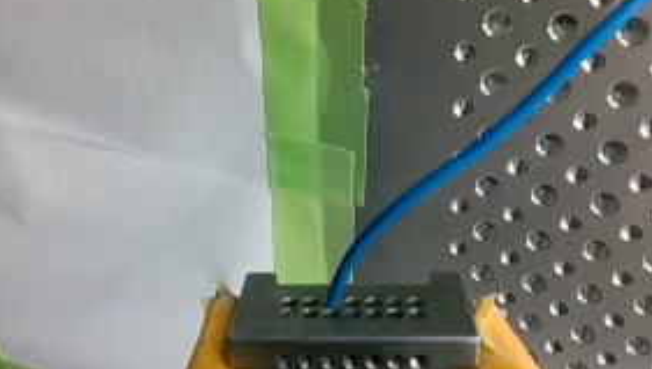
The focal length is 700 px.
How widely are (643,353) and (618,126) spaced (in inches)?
3.83

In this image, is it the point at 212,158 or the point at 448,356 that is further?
the point at 212,158

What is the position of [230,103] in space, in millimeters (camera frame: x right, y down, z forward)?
(-39, -33, 292)

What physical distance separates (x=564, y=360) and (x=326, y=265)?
109 mm

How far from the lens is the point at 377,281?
0.305 metres

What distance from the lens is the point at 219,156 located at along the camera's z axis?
31.0 cm

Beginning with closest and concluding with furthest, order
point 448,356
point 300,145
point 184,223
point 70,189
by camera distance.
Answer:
1. point 448,356
2. point 300,145
3. point 184,223
4. point 70,189

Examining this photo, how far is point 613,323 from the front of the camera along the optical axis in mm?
266

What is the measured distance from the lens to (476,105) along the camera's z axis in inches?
9.56

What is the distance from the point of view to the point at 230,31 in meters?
0.274

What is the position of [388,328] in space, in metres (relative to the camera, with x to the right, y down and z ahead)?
(0.010, 0.023, 0.110)

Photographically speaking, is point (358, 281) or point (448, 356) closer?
point (448, 356)

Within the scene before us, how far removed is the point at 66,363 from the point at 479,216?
320 mm

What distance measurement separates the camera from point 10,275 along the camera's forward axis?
0.448 meters

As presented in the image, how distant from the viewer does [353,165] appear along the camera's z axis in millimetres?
278

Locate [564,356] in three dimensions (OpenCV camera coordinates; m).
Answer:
(0.098, 0.070, 0.282)

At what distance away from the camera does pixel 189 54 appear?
29.0cm

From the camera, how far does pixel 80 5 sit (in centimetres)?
30.8

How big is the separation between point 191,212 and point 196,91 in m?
0.066

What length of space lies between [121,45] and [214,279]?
0.399 feet

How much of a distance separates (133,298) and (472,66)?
24.5 centimetres

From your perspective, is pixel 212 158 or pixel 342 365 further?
pixel 212 158

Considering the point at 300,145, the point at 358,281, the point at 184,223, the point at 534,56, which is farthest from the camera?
the point at 184,223
